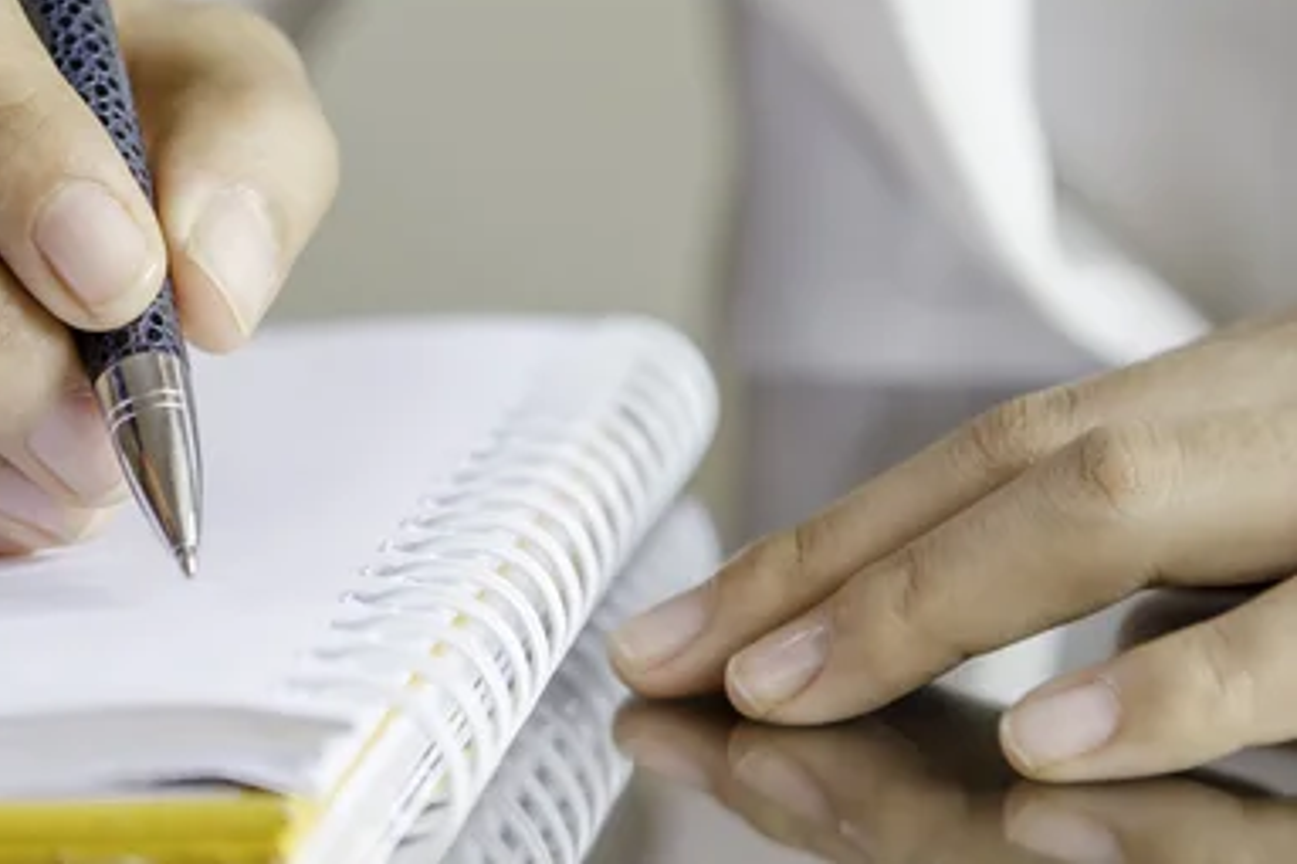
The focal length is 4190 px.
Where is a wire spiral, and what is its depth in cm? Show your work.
Position in the image: (516, 564)
Edge pixels: (394, 828), (672, 333)
Size in pixels = √((672 - 394)² + (828 - 333)²) = 568 px
Physical size ≈ 7.1 cm
Depth = focal length · physical size / size in pixels = 4190 · 7.1 / 568 = 52.4 cm
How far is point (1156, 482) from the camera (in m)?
0.52
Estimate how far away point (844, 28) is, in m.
0.74
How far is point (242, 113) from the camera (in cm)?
56.0
